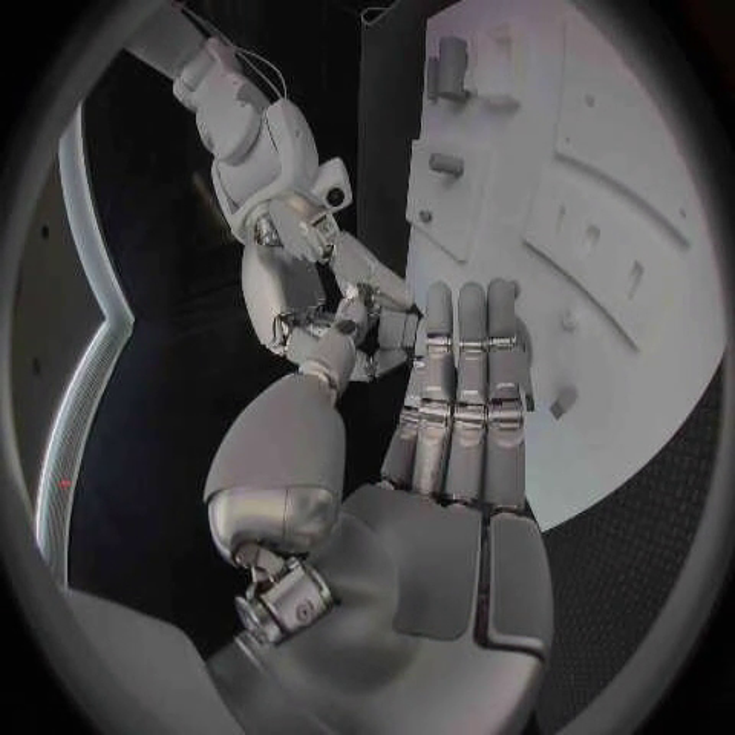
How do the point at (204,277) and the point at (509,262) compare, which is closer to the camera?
the point at (509,262)

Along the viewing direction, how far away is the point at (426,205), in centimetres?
24.2 centimetres

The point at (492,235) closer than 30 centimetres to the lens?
yes

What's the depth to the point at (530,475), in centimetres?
16.0 centimetres

